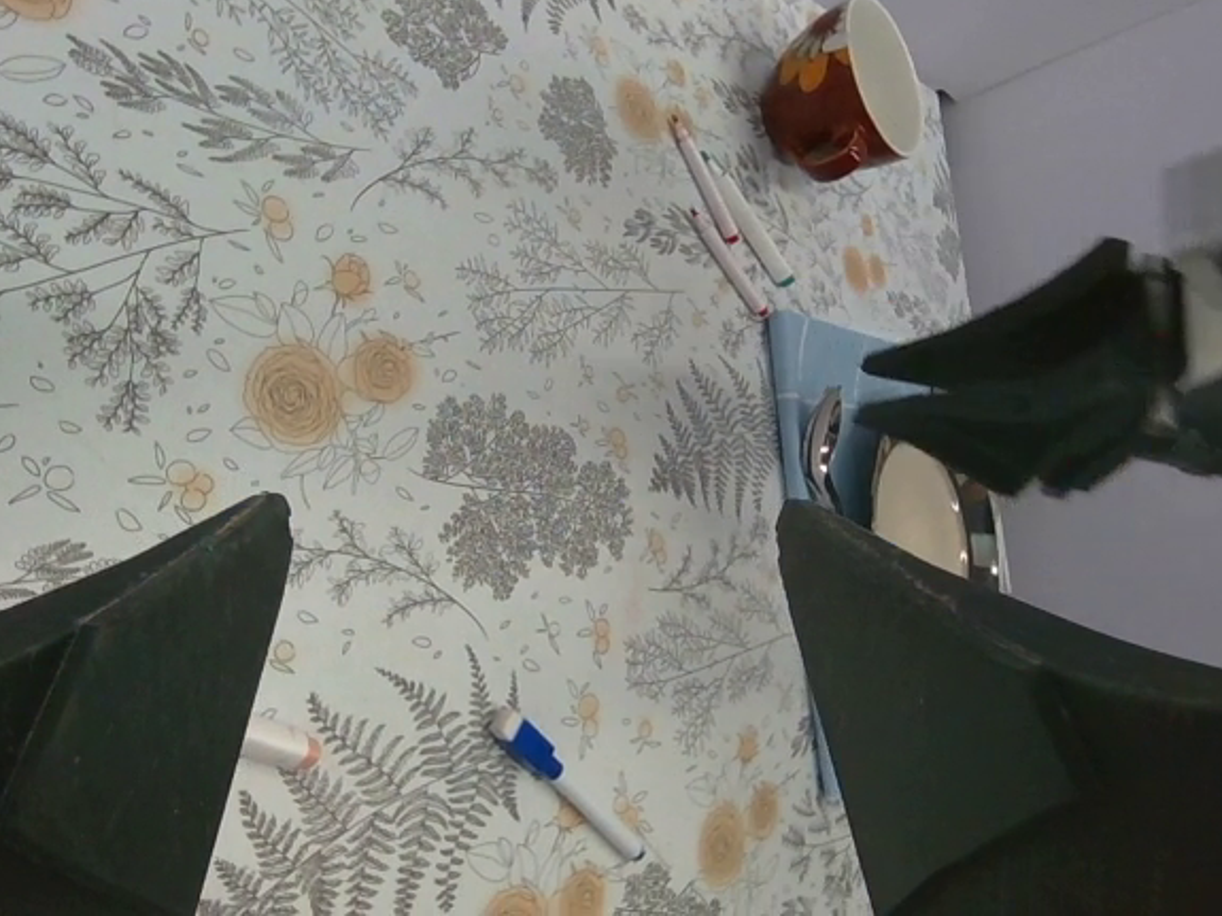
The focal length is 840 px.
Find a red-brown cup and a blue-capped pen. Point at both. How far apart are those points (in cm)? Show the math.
Red-brown cup: pixel (844, 88), depth ≈ 51.9 cm
Blue-capped pen: pixel (557, 776), depth ≈ 35.6 cm
Offset in the image plane ≈ 40.3 cm
Depth offset = 51.9 − 35.6 = 16.3 cm
Distance = √(offset in the image plane² + depth offset²) = √(40.3² + 16.3²) = 43.5 cm
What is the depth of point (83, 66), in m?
0.28
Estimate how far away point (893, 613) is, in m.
0.10
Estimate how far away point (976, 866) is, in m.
0.08
